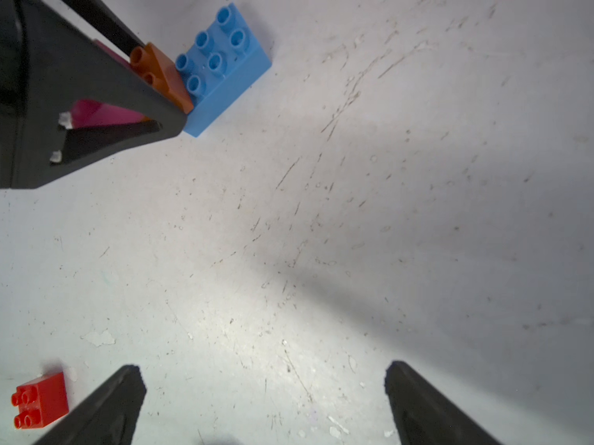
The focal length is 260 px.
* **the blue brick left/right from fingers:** 2.1cm to the left
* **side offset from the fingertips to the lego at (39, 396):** 17.6cm to the left
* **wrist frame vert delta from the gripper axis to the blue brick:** 9.9cm up
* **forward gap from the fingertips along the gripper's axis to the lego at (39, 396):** 6.7cm
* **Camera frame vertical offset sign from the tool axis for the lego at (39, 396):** Down
